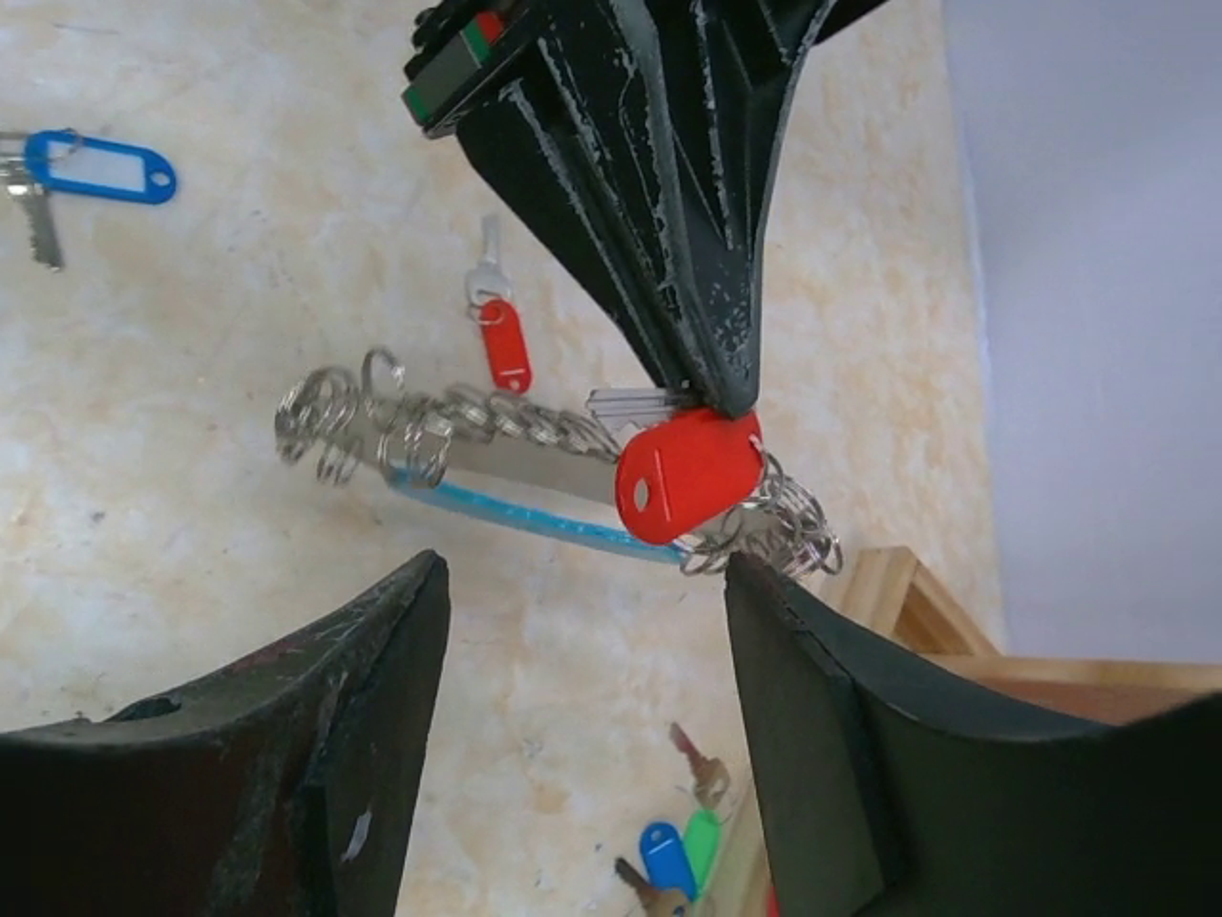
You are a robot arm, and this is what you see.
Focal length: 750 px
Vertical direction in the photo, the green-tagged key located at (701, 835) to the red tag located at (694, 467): up.
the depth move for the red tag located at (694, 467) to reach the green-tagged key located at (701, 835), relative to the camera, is farther
